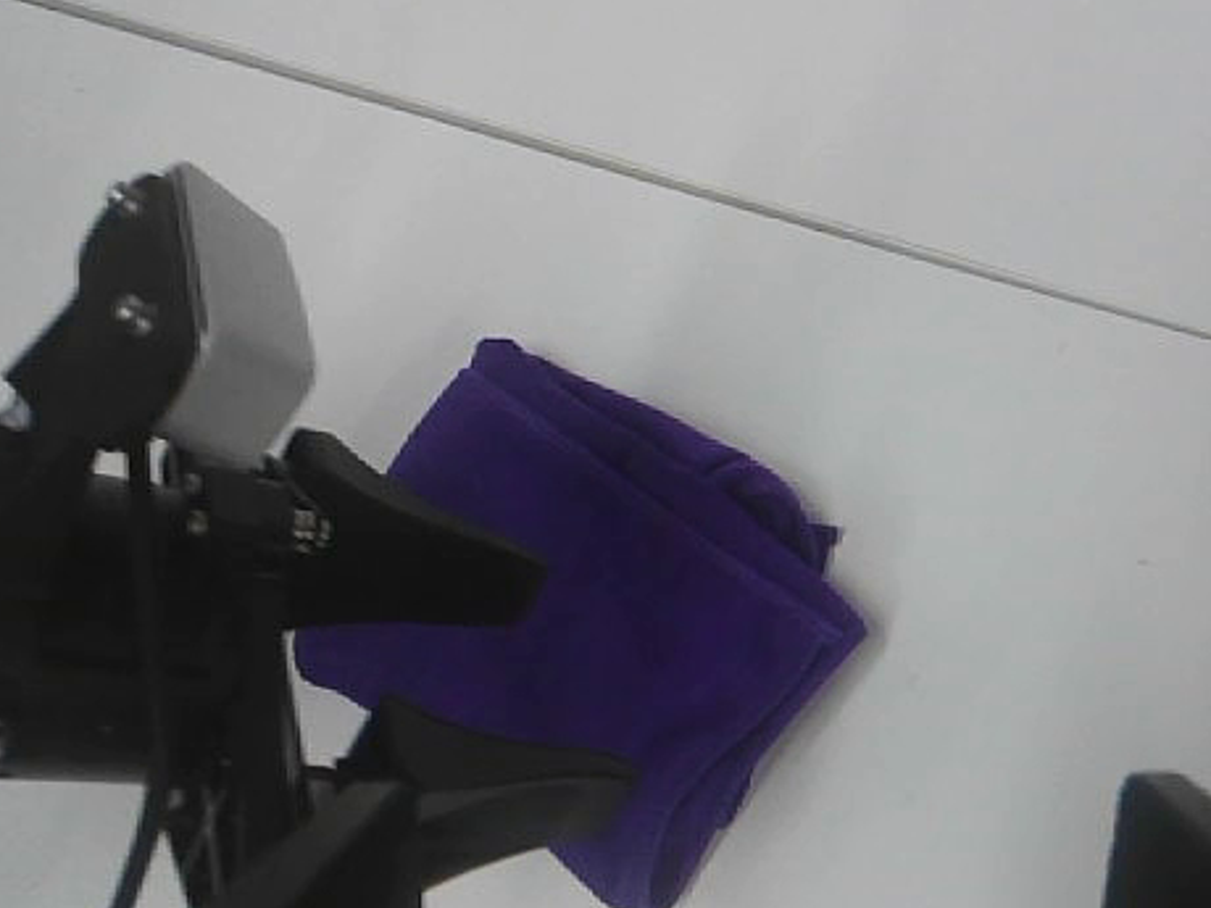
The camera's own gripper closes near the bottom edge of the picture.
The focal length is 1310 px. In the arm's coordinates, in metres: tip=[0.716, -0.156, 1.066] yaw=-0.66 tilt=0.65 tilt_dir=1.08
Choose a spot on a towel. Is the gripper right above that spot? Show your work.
Towel: pixel (656, 609)
Spot straight below the gripper: (853, 895)
Gap right in the image ≈ -0.061 m
Gap up in the image ≈ 0.088 m
Image right, in the arm's axes = (cos(yaw), sin(yaw)) = (cos(-0.66), sin(-0.66)) = (0.790, -0.613)
Image up, in the arm's axes = (-sin(yaw), cos(yaw)) = (0.613, 0.790)
Move = gap right * image right + gap up * image up = -0.061 * (0.790, -0.613) + 0.088 * (0.613, 0.790) = (0.006, 0.107) m
New position = tip + move = (0.716, -0.156) + (0.006, 0.107) = (0.722, -0.049) m
Distance to move = sqrt(0.006^2 + 0.107^2) = 0.107 m
Lined up (within 0.02 m)? 0.107 >= 0.02, so no
